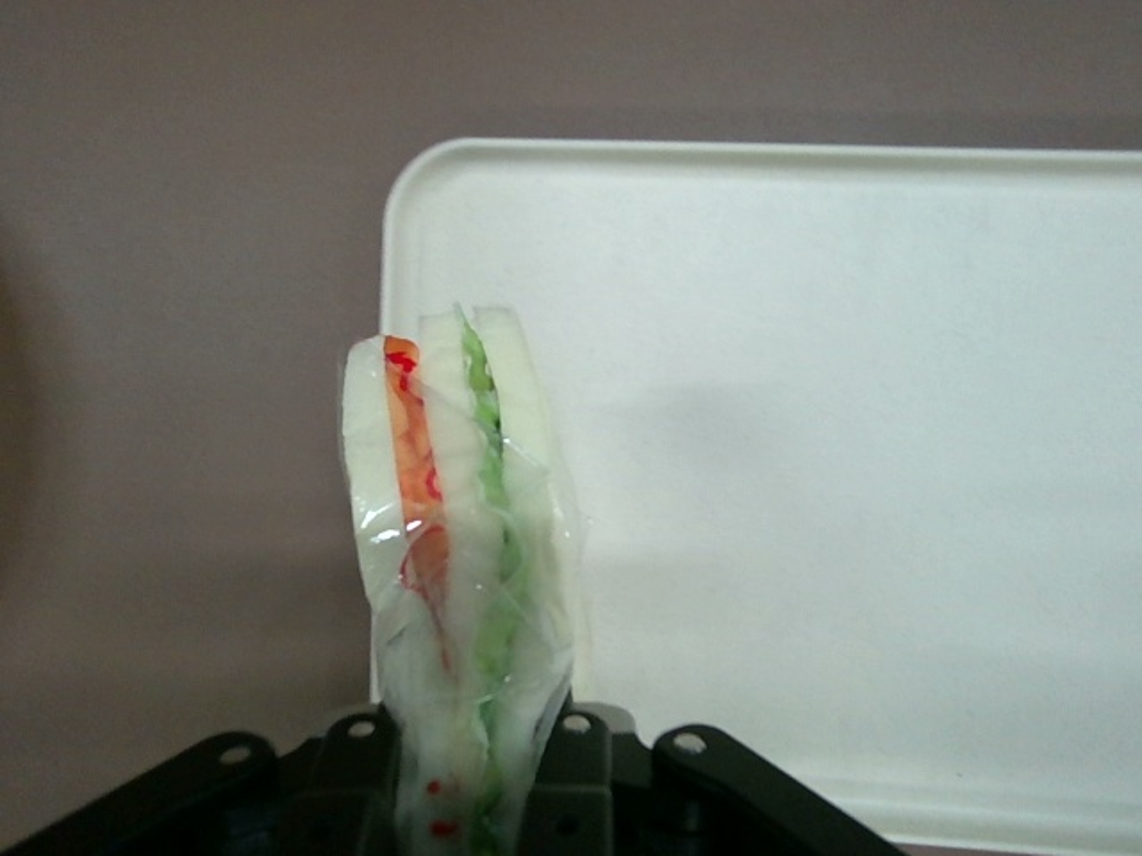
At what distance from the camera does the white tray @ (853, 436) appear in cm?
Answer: 27.2
